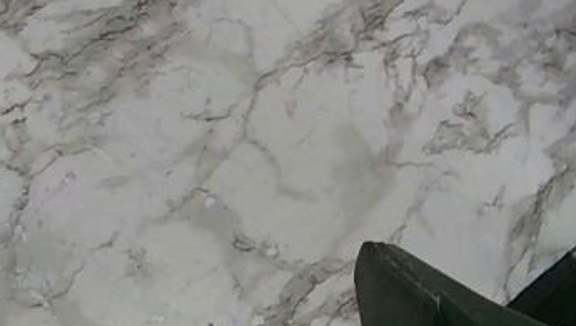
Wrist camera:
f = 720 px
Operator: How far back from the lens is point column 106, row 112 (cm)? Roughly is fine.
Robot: It's roughly 35 cm from the lens.
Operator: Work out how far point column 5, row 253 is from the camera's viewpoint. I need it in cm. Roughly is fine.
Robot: It's roughly 31 cm from the lens.
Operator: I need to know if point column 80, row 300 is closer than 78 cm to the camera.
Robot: Yes
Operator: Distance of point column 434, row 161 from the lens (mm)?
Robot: Close to 477 mm.
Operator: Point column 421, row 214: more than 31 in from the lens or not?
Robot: No
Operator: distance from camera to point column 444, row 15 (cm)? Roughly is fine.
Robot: Looks like 51 cm.
